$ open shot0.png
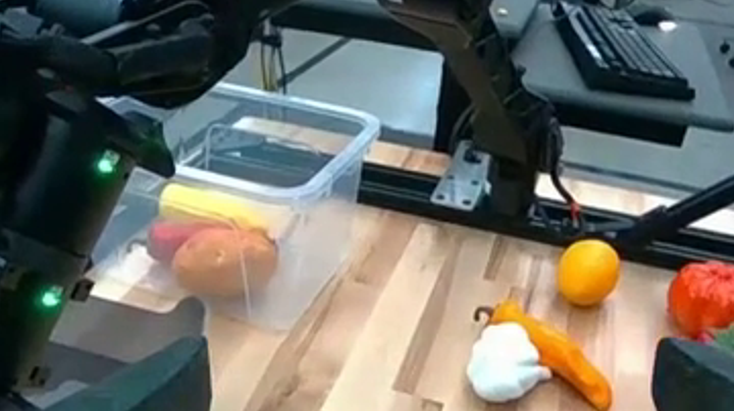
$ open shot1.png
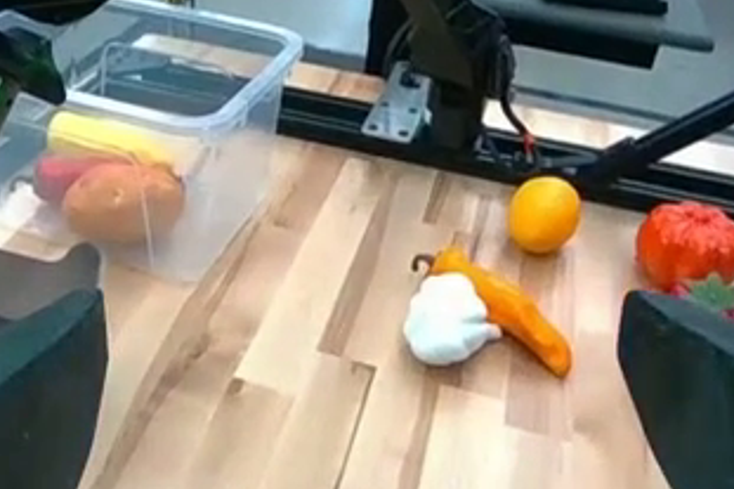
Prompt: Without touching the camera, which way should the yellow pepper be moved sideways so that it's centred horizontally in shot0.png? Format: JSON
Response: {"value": "left"}

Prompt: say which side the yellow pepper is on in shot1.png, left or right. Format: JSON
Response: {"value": "right"}

